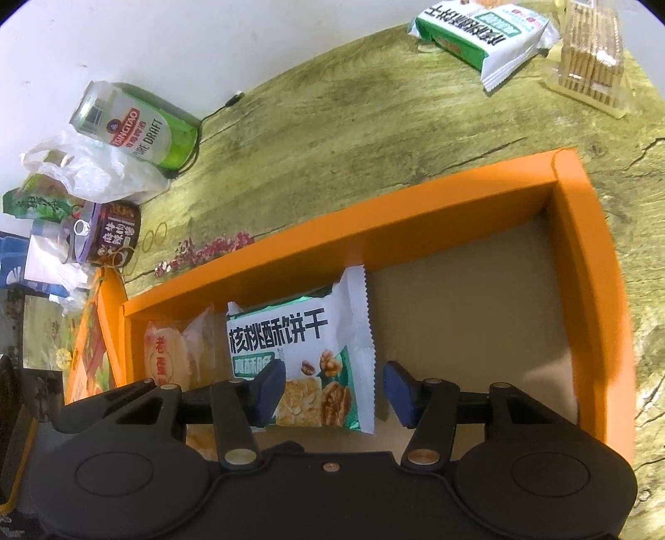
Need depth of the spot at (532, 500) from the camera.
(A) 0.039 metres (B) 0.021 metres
A
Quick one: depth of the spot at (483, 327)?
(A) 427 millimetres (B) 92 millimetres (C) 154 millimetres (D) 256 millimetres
C
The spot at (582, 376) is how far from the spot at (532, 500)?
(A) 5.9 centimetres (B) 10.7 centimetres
B
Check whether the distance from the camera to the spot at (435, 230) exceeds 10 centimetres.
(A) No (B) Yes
B
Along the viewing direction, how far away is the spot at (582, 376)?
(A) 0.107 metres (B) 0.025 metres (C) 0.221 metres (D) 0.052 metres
A
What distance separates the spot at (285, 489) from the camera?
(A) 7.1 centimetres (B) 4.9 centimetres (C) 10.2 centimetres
B
